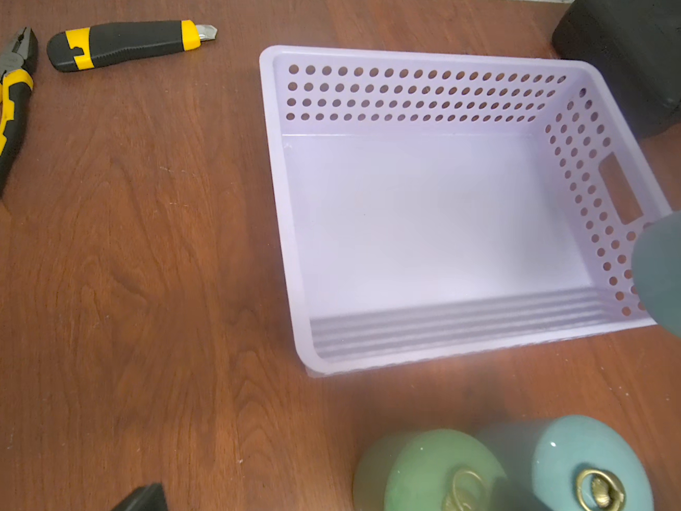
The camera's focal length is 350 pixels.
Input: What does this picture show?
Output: An empty lavender plastic basket sits on a wooden surface, with tools and rounded green and blue objects around it.
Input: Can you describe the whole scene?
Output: A pale purple plastic basket with nothing in it rests on a brown wood-grain surface. Black and yellow pliers and a utility knife lie at the upper left, and a black object is at the upper right. Near the bottom are a green and a blue rounded object with gold-colored rings on top, and part of another bluish object shows at the right edge.
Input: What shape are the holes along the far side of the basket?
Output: Small and round
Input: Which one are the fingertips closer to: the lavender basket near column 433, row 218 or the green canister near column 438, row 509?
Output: The green canister.
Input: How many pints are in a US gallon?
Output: 8 pints
